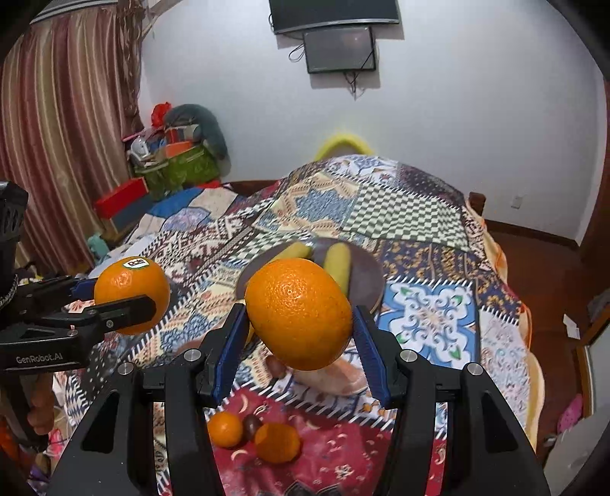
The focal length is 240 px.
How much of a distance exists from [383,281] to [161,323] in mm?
295

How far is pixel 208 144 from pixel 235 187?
0.750m

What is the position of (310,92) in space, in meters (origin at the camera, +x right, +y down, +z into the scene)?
(0.078, -0.973, 1.196)

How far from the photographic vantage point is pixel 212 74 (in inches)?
49.62

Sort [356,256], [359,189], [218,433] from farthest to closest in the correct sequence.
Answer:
[359,189] > [356,256] > [218,433]

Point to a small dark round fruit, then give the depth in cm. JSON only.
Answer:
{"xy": [251, 424], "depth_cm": 16.1}

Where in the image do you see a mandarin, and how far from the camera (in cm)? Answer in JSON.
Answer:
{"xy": [225, 429], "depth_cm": 14.5}

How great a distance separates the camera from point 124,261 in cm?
14.2

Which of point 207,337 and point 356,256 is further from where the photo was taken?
point 356,256

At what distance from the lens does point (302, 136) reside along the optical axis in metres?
1.397

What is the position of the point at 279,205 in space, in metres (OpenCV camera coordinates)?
(-0.040, -0.101, 0.499)

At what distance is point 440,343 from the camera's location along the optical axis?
21.9 cm

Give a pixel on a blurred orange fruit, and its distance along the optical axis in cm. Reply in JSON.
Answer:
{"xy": [276, 442], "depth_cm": 13.6}

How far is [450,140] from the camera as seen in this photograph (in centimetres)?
106.9

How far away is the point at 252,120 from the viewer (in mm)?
1425

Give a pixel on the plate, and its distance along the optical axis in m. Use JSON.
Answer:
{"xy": [368, 273], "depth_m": 0.300}

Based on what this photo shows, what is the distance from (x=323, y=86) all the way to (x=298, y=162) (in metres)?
0.558

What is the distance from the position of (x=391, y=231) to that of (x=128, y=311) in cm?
43.1

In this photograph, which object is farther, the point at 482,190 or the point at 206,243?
the point at 482,190

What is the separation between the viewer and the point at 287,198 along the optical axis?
0.515 metres

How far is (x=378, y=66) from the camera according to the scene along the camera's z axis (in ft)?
3.151
